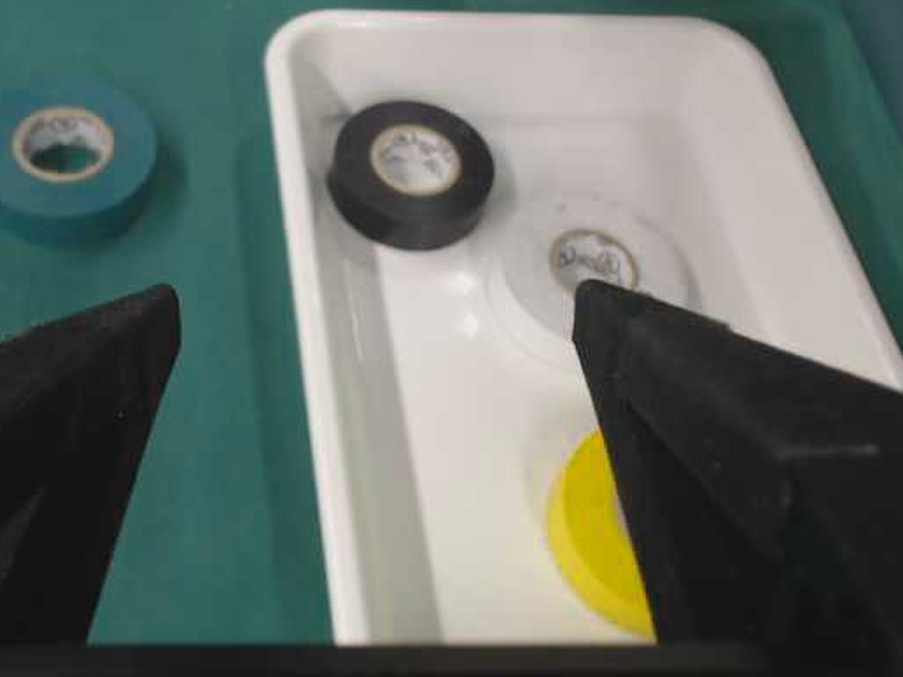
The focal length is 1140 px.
the black tape near column 412, row 191 width, estimated (cm) = 6.3
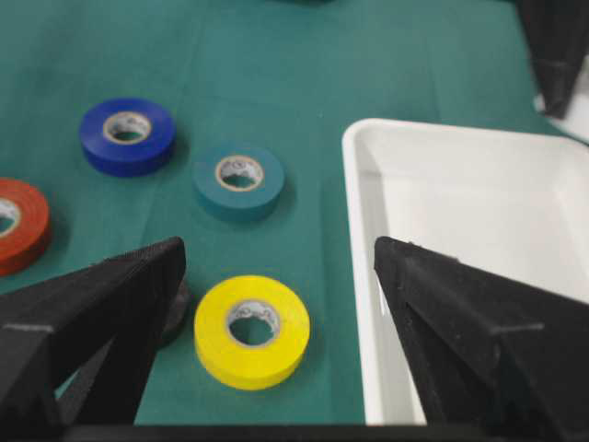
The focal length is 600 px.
the yellow roll near column 242, row 366 width, estimated (cm) = 7.3
